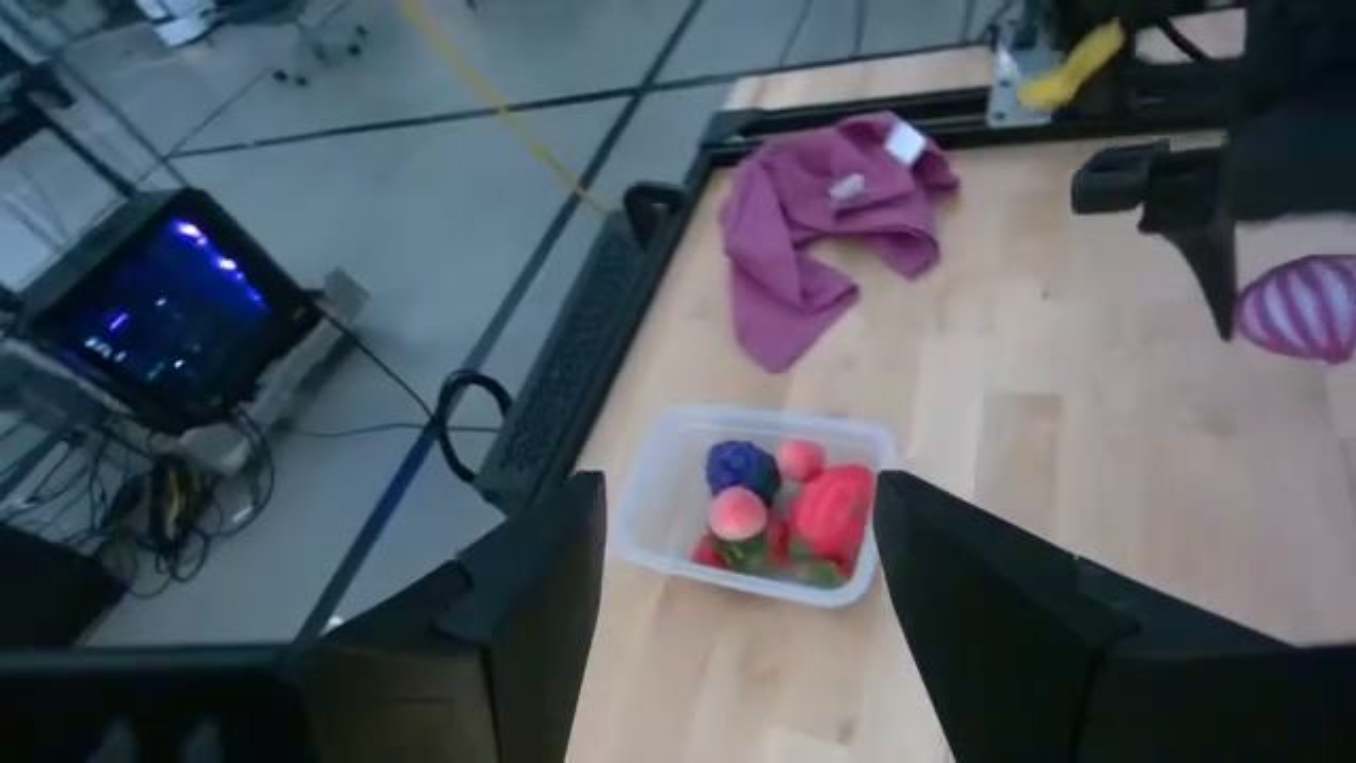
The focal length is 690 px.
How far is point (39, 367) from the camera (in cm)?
201.3
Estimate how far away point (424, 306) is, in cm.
239.1
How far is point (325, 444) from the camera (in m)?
2.10
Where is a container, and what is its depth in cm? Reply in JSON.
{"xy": [666, 497], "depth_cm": 49.2}
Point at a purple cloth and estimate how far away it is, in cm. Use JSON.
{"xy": [821, 183], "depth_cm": 65.0}
